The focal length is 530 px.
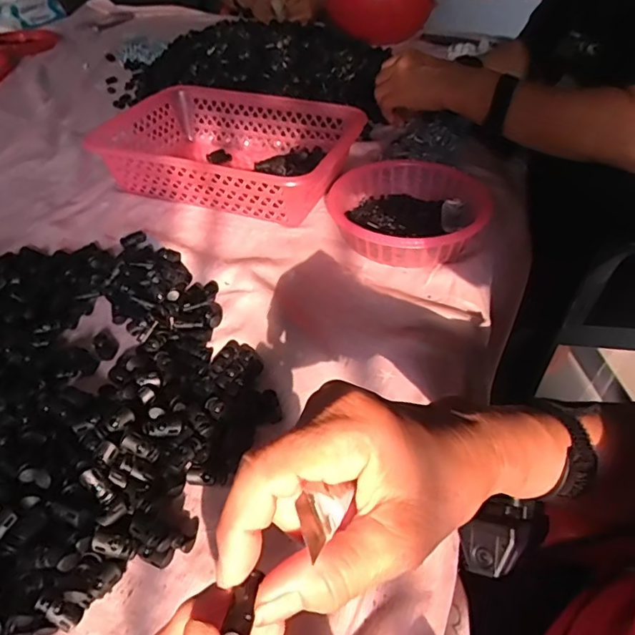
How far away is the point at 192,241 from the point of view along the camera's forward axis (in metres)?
0.591

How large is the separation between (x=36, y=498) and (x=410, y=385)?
0.281 m

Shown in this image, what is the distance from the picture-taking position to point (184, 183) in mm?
608

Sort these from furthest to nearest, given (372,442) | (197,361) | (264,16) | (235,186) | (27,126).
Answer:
(264,16)
(27,126)
(235,186)
(197,361)
(372,442)

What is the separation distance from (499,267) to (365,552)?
535mm

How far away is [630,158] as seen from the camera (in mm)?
580

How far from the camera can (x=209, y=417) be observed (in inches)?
15.65

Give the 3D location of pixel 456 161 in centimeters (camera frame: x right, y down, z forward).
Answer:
(19.0, -21.3, 71.8)

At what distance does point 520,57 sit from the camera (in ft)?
2.596

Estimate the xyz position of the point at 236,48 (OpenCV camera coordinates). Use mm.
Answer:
(-128, -423, 827)

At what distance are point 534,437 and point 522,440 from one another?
0.48 inches

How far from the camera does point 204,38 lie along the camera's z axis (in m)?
0.862

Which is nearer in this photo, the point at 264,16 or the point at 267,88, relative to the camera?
the point at 267,88

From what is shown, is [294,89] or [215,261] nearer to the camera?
[215,261]

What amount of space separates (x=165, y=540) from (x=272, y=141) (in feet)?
1.814

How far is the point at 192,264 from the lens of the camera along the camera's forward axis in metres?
0.553

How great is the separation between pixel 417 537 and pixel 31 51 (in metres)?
1.234

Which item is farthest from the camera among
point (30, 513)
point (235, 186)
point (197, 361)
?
point (235, 186)

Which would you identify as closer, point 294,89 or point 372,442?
point 372,442

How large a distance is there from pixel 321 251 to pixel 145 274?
0.598 ft

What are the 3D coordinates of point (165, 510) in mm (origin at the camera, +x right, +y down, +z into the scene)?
(-102, 130, 352)

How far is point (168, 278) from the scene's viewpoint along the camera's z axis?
20.45 inches

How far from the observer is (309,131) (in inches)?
27.54
